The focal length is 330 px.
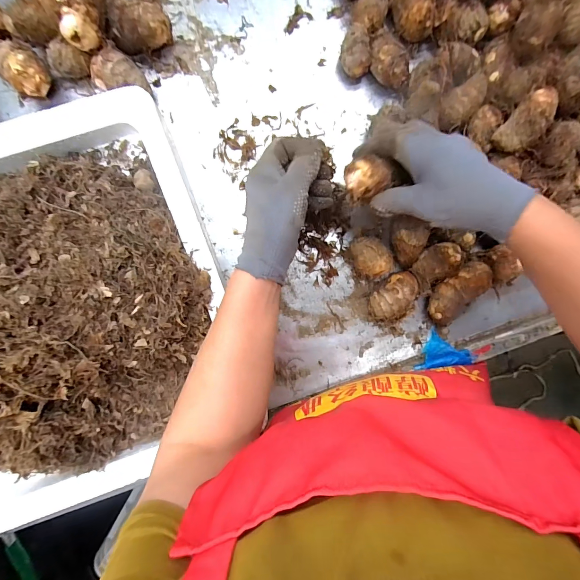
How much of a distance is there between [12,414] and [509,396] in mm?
1486

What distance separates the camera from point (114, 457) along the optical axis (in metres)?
0.34

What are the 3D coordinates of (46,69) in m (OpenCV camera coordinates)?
(-0.258, -0.232, 0.353)

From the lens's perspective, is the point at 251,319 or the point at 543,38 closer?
the point at 251,319

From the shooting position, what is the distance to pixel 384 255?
0.38 m

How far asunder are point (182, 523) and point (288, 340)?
23.6 centimetres

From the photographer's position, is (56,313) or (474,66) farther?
(474,66)

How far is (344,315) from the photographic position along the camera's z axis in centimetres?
41.8

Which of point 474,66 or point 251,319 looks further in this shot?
point 474,66

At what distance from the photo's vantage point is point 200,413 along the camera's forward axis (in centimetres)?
28.1

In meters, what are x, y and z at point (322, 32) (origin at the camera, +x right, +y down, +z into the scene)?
(0.039, -0.307, 0.405)

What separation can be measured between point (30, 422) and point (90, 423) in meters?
0.05

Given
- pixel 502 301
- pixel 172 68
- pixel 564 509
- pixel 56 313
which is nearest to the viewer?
pixel 564 509

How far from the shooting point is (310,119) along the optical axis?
0.41 meters

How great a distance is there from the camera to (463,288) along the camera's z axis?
1.277ft

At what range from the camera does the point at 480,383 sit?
361 mm

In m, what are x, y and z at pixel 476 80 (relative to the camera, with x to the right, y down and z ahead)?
(0.211, -0.236, 0.385)

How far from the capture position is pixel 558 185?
39.7cm

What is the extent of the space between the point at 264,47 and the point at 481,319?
0.43 metres

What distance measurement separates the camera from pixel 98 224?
32.0cm

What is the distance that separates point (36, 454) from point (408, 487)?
0.34 m

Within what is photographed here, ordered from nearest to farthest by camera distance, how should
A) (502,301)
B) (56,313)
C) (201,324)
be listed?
1. (56,313)
2. (201,324)
3. (502,301)

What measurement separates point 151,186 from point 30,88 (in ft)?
0.52
